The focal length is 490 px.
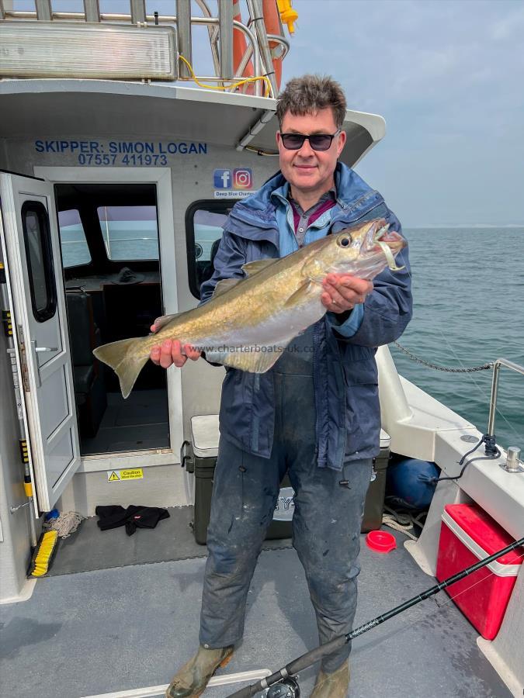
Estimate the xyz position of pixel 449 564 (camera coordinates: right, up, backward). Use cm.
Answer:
(142, -164, -370)

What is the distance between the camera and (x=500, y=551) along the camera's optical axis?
113 inches

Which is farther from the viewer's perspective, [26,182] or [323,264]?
[26,182]

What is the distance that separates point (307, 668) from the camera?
3031 mm

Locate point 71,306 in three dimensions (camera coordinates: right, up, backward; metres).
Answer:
(-2.44, 0.54, -6.25)

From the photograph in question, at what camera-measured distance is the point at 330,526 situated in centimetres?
258

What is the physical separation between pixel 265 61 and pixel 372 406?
119 inches

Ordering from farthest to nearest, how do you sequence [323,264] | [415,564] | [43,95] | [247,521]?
[415,564] → [43,95] → [247,521] → [323,264]

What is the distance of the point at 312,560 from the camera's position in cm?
265

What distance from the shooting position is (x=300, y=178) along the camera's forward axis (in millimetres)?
2434

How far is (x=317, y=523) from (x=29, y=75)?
322 centimetres

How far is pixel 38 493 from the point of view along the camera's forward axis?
12.6 ft

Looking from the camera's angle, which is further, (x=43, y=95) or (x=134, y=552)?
(x=134, y=552)

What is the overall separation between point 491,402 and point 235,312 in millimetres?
2426

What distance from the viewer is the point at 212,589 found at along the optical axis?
2.84 metres

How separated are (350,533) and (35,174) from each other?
3.83 meters

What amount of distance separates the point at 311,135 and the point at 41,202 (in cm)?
272

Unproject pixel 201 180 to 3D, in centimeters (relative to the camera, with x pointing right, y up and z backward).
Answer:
(-56, 157, -456)

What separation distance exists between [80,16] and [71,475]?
376 cm

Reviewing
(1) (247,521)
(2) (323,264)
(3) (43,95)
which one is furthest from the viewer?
(3) (43,95)

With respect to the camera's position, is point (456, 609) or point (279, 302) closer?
point (279, 302)

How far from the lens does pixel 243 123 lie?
12.9ft

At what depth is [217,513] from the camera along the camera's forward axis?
2.79 metres
